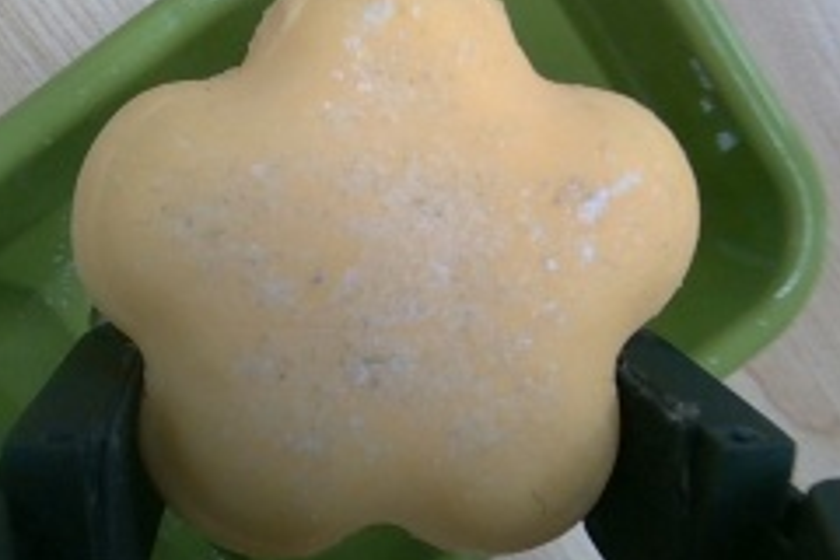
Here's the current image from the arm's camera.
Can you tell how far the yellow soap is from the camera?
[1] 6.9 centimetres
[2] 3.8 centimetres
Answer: [1]
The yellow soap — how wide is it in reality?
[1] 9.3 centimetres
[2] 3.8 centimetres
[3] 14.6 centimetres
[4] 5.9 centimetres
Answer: [4]
